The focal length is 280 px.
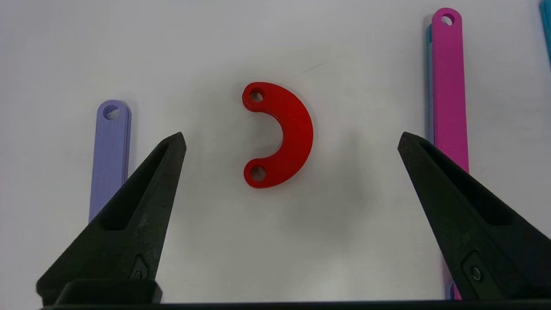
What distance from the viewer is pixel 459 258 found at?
8.2 cm

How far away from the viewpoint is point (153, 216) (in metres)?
0.085

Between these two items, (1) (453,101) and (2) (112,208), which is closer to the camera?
(2) (112,208)

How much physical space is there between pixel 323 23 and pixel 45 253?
0.782 feet

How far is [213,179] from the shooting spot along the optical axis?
0.178 meters

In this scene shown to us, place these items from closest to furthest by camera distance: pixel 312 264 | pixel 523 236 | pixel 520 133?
1. pixel 523 236
2. pixel 312 264
3. pixel 520 133

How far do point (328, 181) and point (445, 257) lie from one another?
9.5 cm

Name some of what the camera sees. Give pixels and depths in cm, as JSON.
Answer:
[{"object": "desk", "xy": [344, 241], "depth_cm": 17.3}]

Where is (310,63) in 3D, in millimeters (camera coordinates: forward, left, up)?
(199, -27, 64)

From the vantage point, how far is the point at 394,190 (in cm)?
18.1

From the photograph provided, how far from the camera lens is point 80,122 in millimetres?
183

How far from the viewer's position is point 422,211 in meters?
0.179

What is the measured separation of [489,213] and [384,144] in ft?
0.368

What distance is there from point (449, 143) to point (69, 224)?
246 millimetres

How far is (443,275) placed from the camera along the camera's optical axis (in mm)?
171

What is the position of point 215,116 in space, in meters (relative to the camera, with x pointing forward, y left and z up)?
(0.187, 0.039, 0.025)

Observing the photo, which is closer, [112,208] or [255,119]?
[112,208]

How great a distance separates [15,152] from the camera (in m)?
0.176
